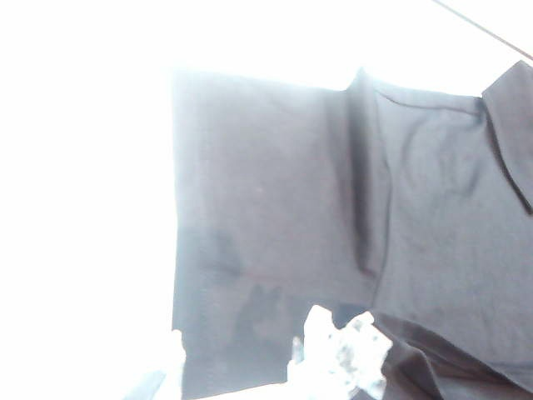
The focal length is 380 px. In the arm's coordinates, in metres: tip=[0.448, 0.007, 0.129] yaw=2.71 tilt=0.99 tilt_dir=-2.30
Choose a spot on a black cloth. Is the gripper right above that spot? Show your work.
Black cloth: pixel (378, 196)
Spot straight below the gripper: (164, 358)
Gap right in the picture ≈ 0.130 m
Gap up in the picture ≈ 0.107 m
Picture right, in the arm's axes = (cos(yaw), sin(yaw)) = (cos(2.71), sin(2.71)) = (-0.908, 0.418)
Picture up, in the arm's axes = (-sin(yaw), cos(yaw)) = (-0.418, -0.908)
Move = gap right · picture right + gap up · picture up = 0.130 · (-0.908, 0.418) + 0.107 · (-0.418, -0.908) = (-0.163, -0.043) m
Goal = tip + move = (0.448, 0.007) + (-0.163, -0.043) = (0.285, -0.036) m
Length of the move = √((-0.163)² + (-0.043)²) = 0.169 m
Lined up (within 0.02 m)? 0.169 ≥ 0.02, so no
